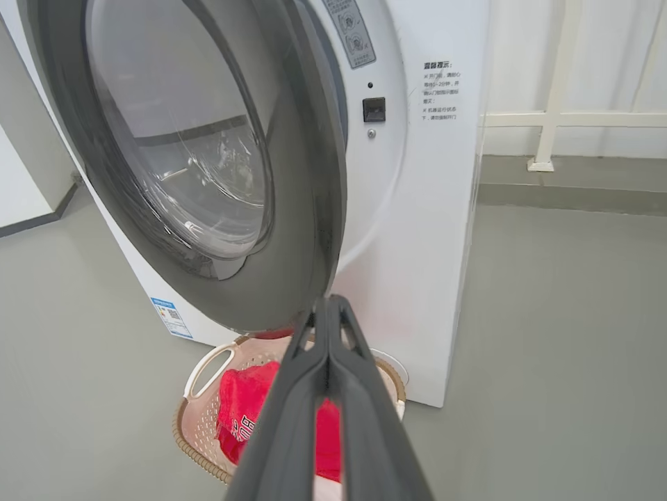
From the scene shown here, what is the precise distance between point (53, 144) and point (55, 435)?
1.77 meters

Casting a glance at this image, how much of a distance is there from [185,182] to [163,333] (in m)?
0.48

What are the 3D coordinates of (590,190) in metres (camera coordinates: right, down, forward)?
(0.766, -0.178, 1.057)

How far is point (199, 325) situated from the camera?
69.5cm

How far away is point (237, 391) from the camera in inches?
18.01

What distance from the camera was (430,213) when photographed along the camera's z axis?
379mm

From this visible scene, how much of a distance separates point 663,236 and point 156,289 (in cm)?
128.9

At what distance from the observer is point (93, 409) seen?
2.122ft

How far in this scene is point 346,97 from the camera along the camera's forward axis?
1.200 feet

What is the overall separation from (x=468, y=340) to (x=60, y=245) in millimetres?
1589

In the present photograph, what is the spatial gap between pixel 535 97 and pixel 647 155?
0.43m

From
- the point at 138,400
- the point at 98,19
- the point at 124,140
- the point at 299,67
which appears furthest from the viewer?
the point at 138,400

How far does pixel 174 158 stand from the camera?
0.51 meters

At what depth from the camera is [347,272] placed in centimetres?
46.4

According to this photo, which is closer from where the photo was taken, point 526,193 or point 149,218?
point 149,218

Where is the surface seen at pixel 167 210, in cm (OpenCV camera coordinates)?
(-25.9, -6.2, 51.9)

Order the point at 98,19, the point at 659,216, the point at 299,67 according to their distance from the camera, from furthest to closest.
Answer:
the point at 659,216 > the point at 98,19 > the point at 299,67

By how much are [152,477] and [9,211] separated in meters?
1.74

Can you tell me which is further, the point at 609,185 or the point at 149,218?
the point at 609,185

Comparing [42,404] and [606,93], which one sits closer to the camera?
[42,404]

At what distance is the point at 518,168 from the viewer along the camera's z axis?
3.973ft

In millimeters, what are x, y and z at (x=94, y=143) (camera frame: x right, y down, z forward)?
(-347, -155, 481)

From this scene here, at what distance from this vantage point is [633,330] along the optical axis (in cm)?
68.4
